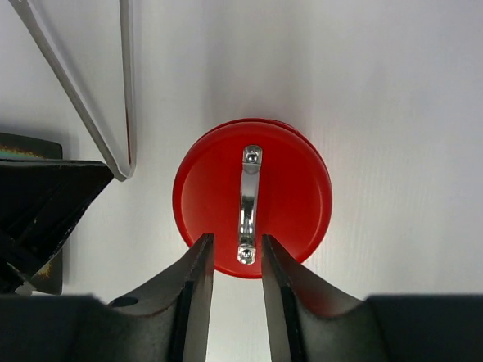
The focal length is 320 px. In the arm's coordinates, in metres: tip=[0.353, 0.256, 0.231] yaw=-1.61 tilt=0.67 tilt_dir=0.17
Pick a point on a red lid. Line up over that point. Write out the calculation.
Red lid: pixel (295, 198)
Spot straight below the gripper: (249, 217)
Error right in the picture ≈ 0.026 m
Error up in the picture ≈ 0.009 m
Picture right, in the arm's axes = (cos(yaw), sin(yaw)) = (cos(-1.61), sin(-1.61)) = (-0.039, -0.999)
Picture up, in the arm's axes = (-sin(yaw), cos(yaw)) = (0.999, -0.039)
Move = error right · picture right + error up · picture up = 0.026 · (-0.039, -0.999) + 0.009 · (0.999, -0.039) = (0.008, -0.026) m
New position = tip + move = (0.353, 0.256) + (0.008, -0.026) = (0.361, 0.230) m
Distance to move = √(0.008² + (-0.026)²) = 0.027 m
Lined up to begin with (within 0.02 m)? 0.027 ≥ 0.02, so no
